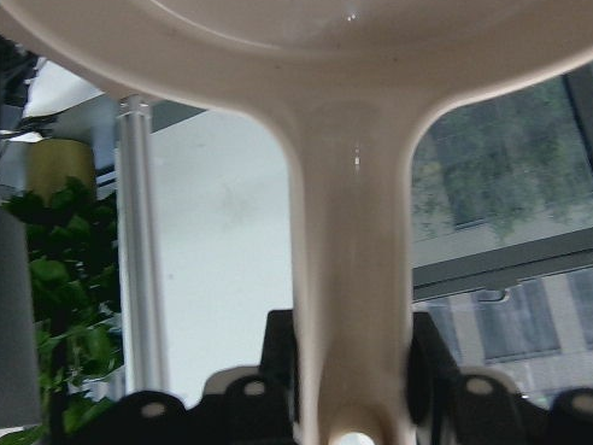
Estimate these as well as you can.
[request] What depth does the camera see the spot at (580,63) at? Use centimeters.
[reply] 12.8
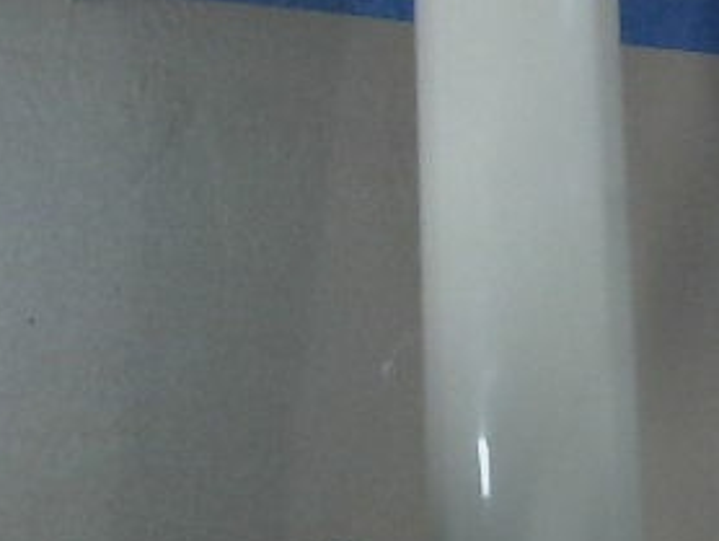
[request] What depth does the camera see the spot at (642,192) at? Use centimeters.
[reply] 19.5
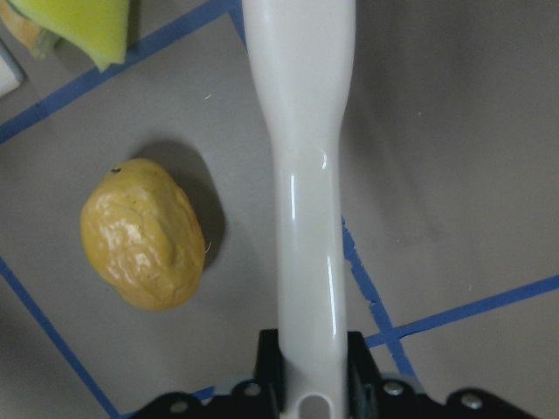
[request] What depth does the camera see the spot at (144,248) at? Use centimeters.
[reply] 21.6
